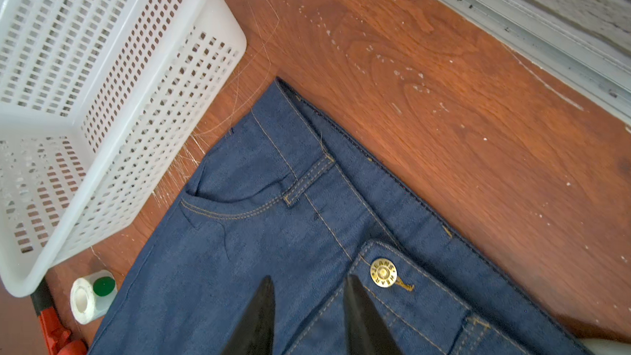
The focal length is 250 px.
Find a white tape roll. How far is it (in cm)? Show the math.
Pixel: (88, 304)
Opposite edges: (86, 276), (100, 316)
Size in pixels = √((100 − 86)² + (316 − 276)²) = 42 px
Real size ≈ 5.2 cm
Depth = focal length × real size ÷ size in pixels = 250 × 5.2 ÷ 42 = 31.0 cm
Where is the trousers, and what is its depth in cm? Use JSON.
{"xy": [290, 207], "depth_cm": 24.0}
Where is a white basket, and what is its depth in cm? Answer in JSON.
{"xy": [110, 43], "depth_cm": 34.2}
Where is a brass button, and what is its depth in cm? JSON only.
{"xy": [382, 271], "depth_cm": 19.9}
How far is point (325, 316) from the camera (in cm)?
21.6
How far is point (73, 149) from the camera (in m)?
0.35
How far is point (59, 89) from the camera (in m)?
0.34
